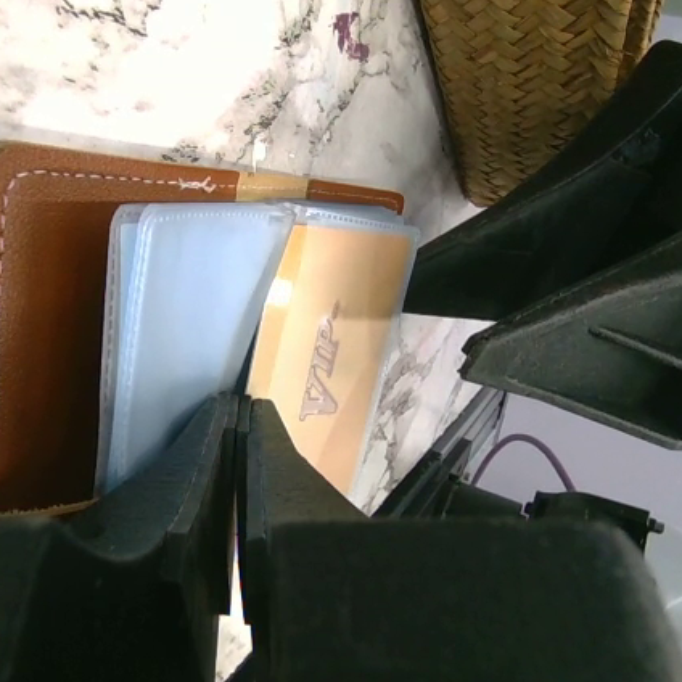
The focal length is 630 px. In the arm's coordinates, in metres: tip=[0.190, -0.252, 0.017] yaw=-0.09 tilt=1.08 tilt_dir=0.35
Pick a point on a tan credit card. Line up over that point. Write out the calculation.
Tan credit card: at (332, 309)
Spot straight below the gripper: (208, 402)
Offset right in the picture ~ 0.032 m
Offset up in the picture ~ 0.016 m
Picture right, in the arm's axes = (cos(yaw), sin(yaw)) = (cos(-0.09), sin(-0.09)) = (0.996, -0.090)
Picture up, in the arm's axes = (-sin(yaw), cos(yaw)) = (0.090, 0.996)
Move = offset right * picture right + offset up * picture up = 0.032 * (0.996, -0.090) + 0.016 * (0.090, 0.996) = (0.033, 0.013) m
New position = tip + move = (0.190, -0.252) + (0.033, 0.013) = (0.223, -0.239) m
Length of the move = sqrt(0.033**2 + 0.013**2) = 0.035 m
Lined up before the move (within 0.02 m)? 0.035 >= 0.02, so no
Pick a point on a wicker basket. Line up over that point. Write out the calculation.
Wicker basket: at (539, 23)
Spot straight below the gripper: (208, 402)
Offset right in the picture ~ 0.111 m
Offset up in the picture ~ 0.080 m
Picture right, in the arm's axes = (cos(yaw), sin(yaw)) = (cos(-0.09), sin(-0.09)) = (0.996, -0.090)
Picture up, in the arm's axes = (-sin(yaw), cos(yaw)) = (0.090, 0.996)
Move = offset right * picture right + offset up * picture up = 0.111 * (0.996, -0.090) + 0.080 * (0.090, 0.996) = (0.118, 0.070) m
New position = tip + move = (0.190, -0.252) + (0.118, 0.070) = (0.308, -0.182) m
Length of the move = sqrt(0.118**2 + 0.070**2) = 0.137 m
Lined up before the move (within 0.02 m)? 0.137 >= 0.02, so no
